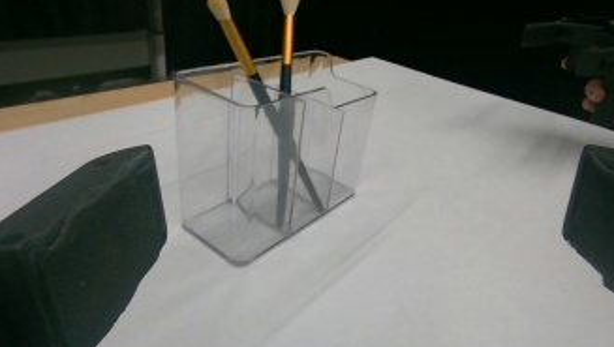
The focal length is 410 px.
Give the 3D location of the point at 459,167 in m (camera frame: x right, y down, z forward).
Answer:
(0.152, -0.006, 0.396)

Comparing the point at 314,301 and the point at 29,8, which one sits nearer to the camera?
the point at 314,301

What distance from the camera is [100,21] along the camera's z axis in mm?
1911

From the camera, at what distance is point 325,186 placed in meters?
0.283

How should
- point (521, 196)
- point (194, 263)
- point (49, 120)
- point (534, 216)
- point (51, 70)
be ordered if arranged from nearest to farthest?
point (194, 263) < point (534, 216) < point (521, 196) < point (49, 120) < point (51, 70)

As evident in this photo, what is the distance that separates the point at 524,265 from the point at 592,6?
31.47 inches

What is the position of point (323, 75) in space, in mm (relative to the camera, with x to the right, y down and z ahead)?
(14, -75, 313)

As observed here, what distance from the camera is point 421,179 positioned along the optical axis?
369 millimetres

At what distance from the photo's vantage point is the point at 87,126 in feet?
1.259

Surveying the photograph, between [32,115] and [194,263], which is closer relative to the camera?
[194,263]

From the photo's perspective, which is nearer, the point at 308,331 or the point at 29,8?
the point at 308,331

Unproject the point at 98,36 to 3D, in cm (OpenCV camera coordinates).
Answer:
(-83.9, -55.5, 170.8)

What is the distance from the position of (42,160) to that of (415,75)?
561 millimetres

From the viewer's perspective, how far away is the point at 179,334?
0.660 feet

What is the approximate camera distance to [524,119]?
0.561m

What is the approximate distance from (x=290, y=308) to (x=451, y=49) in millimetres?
1015

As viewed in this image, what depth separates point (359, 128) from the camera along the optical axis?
0.941 ft

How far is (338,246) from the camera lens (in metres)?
0.271

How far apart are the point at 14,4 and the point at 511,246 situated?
78.58 inches

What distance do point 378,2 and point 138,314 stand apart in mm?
1214

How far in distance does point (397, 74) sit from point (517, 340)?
0.542 meters

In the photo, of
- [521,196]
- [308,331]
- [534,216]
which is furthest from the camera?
[521,196]

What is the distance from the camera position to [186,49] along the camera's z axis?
99.06 inches
